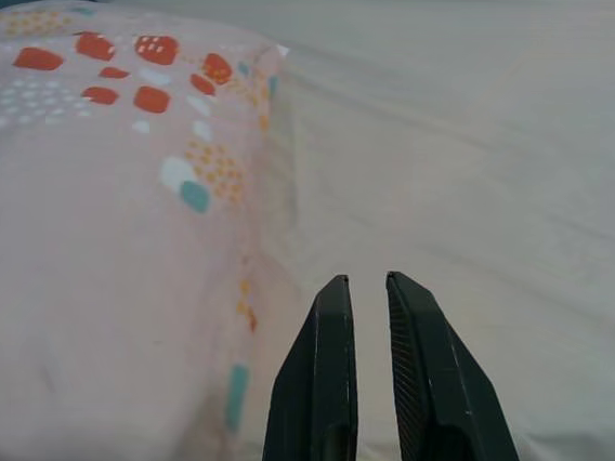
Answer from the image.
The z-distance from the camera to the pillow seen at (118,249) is 224 millimetres.
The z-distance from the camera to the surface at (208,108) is 347 millimetres.
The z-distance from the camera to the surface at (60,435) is 173 millimetres.
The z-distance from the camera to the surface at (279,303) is 344 millimetres.
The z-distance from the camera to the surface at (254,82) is 440 millimetres.
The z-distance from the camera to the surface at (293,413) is 70 millimetres.
